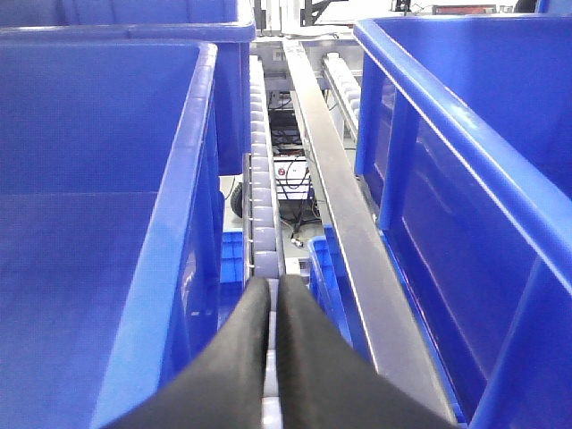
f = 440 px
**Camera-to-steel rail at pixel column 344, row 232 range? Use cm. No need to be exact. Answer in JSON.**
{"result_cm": 33}

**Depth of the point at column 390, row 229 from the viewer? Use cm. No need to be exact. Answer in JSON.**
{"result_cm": 41}

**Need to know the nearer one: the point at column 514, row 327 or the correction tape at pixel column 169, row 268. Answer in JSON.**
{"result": null}

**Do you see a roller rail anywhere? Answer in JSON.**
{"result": true}

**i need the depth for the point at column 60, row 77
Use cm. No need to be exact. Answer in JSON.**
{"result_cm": 39}

